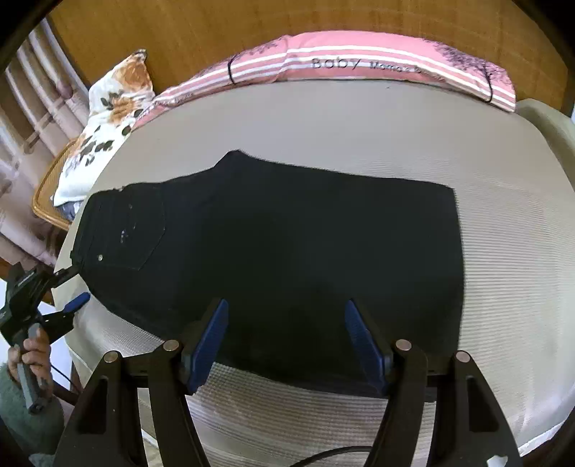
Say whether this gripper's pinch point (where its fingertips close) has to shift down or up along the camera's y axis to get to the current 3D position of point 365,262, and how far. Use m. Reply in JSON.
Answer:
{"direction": "up", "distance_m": 0.021}

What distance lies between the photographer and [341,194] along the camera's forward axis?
0.215m

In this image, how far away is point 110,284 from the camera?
22.6 centimetres

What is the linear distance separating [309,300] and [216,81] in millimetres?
523

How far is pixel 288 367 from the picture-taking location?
151mm

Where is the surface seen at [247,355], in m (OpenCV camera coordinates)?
(-0.031, 0.090, 0.162)

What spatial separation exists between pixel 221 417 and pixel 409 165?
32.1cm

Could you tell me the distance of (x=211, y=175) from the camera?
26.9 centimetres

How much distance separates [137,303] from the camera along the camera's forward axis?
0.673 ft

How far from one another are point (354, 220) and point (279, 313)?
10.7 cm

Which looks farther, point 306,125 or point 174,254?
point 306,125

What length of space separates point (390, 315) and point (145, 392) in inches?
9.62

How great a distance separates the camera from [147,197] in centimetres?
28.5

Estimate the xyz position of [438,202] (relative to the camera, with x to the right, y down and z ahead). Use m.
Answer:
(0.156, -0.042, 0.185)

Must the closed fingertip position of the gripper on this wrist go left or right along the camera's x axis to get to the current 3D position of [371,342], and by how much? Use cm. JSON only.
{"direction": "right", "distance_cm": 3.3}

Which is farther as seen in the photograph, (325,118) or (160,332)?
(325,118)

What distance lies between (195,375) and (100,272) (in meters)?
0.300

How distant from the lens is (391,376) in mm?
61

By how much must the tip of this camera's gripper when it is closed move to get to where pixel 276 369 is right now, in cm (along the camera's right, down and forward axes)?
(-0.9, 6.0, 2.3)

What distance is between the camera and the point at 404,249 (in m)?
0.175

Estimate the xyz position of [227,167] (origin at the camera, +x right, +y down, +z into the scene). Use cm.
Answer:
(-7.5, -9.8, 26.6)

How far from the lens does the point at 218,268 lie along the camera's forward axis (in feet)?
0.673

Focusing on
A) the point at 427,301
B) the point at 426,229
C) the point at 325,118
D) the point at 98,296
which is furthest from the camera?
the point at 325,118

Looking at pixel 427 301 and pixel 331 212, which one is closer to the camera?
pixel 427 301

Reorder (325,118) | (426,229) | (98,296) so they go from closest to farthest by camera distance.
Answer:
(426,229), (98,296), (325,118)

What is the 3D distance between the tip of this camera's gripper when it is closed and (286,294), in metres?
0.051

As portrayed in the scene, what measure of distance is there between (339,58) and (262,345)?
0.475 m
